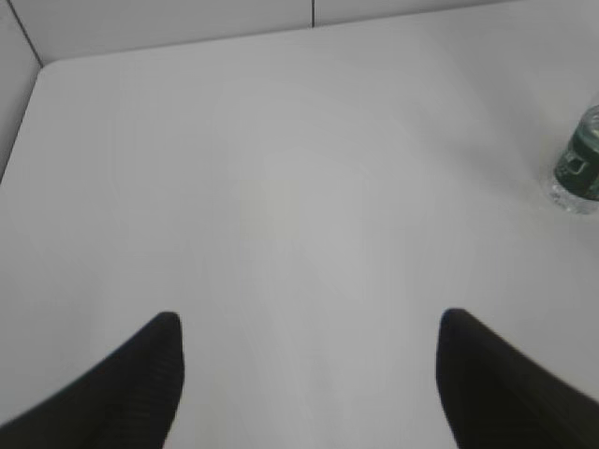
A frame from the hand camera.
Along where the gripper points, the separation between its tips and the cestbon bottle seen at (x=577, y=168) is 29.1 cm.
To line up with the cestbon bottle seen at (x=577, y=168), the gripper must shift right.
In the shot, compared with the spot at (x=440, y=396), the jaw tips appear higher.
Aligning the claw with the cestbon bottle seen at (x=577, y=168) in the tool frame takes 23.6 cm to the right and 3.4 cm down.
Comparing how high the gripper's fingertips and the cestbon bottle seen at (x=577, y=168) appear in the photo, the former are lower.
